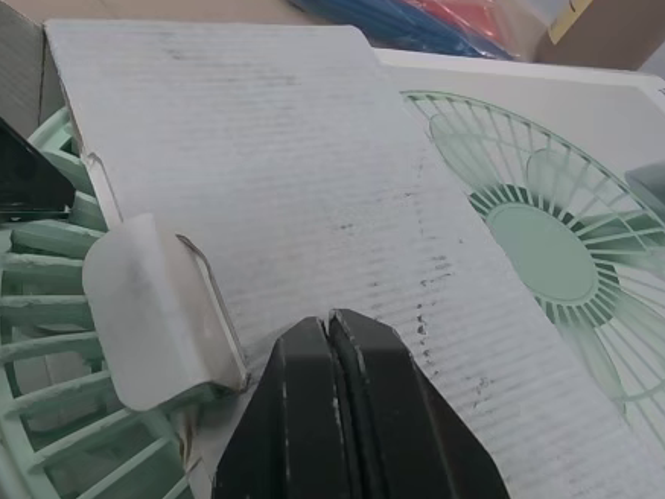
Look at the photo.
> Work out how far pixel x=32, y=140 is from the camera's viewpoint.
about 11.3 cm
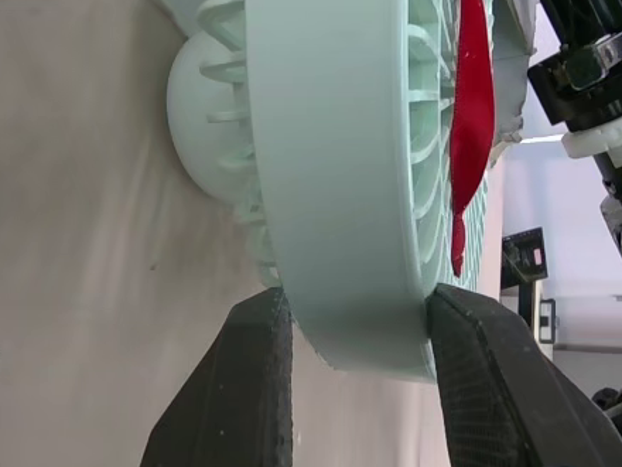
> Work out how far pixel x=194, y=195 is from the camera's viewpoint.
about 14.2 cm
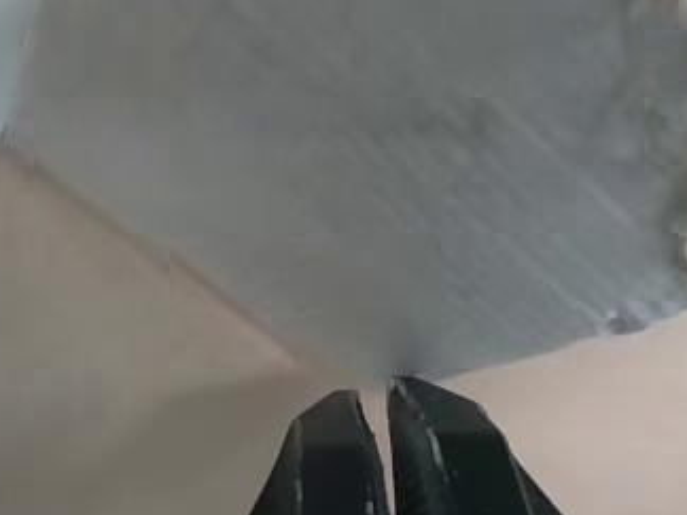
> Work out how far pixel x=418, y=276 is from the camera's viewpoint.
about 8.6 cm
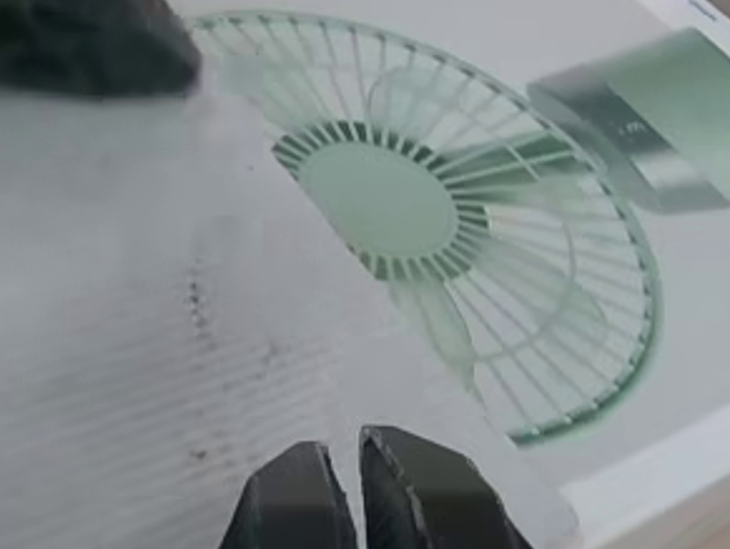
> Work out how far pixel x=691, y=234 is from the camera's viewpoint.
about 20.4 cm
